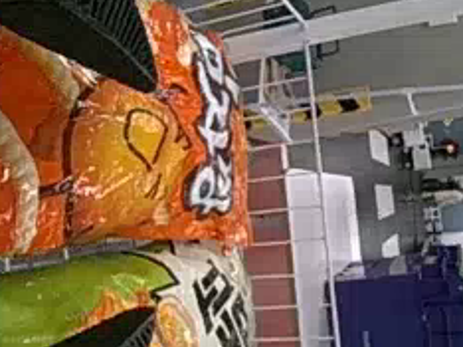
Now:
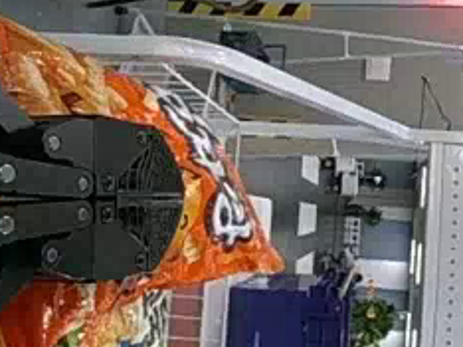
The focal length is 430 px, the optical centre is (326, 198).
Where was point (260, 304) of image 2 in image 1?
[363, 297]
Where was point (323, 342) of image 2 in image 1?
[449, 332]
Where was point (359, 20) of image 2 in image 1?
out of view
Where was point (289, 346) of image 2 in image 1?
[407, 342]
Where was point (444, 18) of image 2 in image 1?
out of view
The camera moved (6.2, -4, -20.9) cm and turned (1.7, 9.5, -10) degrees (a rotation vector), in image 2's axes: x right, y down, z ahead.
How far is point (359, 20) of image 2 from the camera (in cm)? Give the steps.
In image 1: out of view, so can't triangulate
Depth ≈ 223.7 cm
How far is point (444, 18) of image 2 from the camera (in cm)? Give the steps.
In image 1: out of view, so can't triangulate
Depth ≈ 217.4 cm
